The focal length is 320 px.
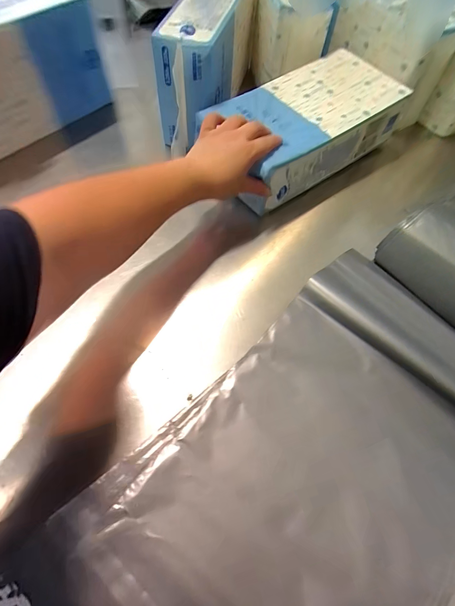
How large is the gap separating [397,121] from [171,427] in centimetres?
63.2

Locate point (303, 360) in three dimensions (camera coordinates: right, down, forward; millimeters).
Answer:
(88, 67, 372)

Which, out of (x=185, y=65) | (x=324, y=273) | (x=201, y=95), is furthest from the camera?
(x=201, y=95)

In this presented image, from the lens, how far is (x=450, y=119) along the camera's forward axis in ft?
2.009

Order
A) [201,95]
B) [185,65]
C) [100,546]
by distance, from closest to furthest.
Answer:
[100,546] < [185,65] < [201,95]

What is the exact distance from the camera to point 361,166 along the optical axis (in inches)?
23.45

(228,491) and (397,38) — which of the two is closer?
(228,491)

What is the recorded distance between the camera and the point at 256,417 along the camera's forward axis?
1.129 ft

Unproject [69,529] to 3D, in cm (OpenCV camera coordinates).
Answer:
(-14.0, 20.1, 28.6)

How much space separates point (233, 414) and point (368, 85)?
0.558 meters

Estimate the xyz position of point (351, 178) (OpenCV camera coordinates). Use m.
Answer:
(0.231, -0.232, 0.601)

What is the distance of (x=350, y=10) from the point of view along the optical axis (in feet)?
1.830

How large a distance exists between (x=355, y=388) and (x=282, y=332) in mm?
100

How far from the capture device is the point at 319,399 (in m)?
0.356

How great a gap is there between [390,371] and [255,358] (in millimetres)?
152

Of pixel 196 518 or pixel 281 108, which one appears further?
pixel 281 108

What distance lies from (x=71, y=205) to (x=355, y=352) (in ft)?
1.092

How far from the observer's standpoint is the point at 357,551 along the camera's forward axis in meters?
0.287

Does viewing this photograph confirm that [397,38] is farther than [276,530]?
Yes

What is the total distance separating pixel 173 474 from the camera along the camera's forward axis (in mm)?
314

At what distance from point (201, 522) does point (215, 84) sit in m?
0.597

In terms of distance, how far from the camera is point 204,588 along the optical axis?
0.274m

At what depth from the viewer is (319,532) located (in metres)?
0.296
